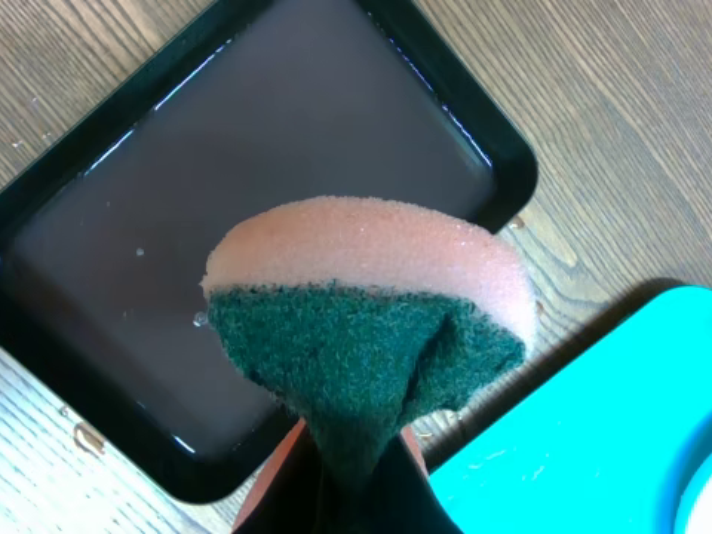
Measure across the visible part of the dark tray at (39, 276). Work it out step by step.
Real size ≈ 27.4 cm
Edge pixels: (59, 395), (432, 28)
Size in pixels = √((432 - 59)² + (395 - 28)²) = 523 px
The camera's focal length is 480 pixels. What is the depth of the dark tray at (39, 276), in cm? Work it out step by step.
Distance from the camera = focal length × real size / size in pixels = 480 × 27.4 / 523 = 25.1 cm
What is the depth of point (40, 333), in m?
0.26
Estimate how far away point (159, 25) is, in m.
0.27
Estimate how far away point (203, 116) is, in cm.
27.3
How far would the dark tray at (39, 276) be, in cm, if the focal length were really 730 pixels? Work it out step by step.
Distance from the camera = focal length × real size / size in pixels = 730 × 27.4 / 523 = 38.2 cm
